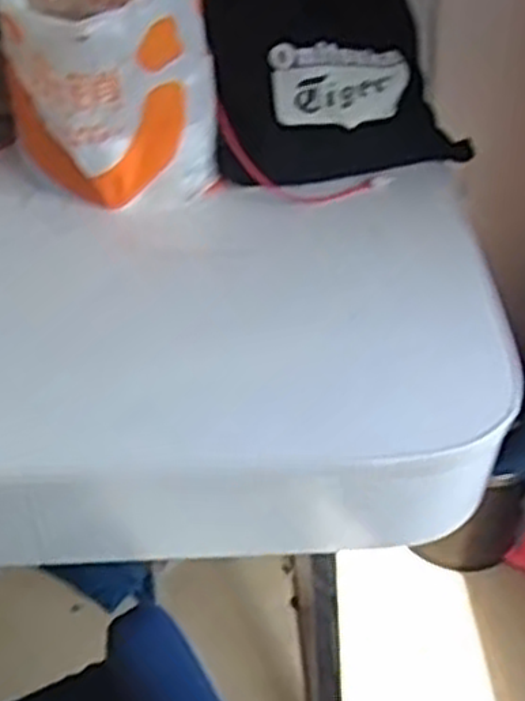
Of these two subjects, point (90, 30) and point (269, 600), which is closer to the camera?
point (90, 30)

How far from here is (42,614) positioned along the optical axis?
60.34 inches

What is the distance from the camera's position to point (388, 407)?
0.919m

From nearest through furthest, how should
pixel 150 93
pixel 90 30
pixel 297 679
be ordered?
pixel 90 30, pixel 150 93, pixel 297 679

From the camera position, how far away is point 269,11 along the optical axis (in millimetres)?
1014

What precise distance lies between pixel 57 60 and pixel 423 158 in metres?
0.442

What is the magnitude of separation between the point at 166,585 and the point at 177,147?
30.38 inches

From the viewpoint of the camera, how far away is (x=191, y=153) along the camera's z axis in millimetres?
1056

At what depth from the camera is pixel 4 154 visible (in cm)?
113.0

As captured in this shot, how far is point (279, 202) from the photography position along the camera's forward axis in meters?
1.028

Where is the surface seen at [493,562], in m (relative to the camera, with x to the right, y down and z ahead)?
(0.382, 0.353, 1.575)

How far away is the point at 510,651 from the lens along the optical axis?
4.896 ft

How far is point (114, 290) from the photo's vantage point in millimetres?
912

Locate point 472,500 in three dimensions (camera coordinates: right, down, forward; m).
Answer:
(0.202, 0.144, 0.916)

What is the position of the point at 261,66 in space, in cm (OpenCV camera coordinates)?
(-0.2, -30.4, 103.3)

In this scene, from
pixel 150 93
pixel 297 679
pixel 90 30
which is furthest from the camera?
pixel 297 679

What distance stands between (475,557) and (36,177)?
92.7 cm

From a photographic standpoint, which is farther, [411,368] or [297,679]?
[297,679]

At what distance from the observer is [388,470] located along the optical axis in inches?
34.45

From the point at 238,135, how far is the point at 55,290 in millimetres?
300

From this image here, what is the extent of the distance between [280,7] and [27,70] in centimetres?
27.2

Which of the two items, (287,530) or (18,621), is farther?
(18,621)

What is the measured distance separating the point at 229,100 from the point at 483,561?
922 mm
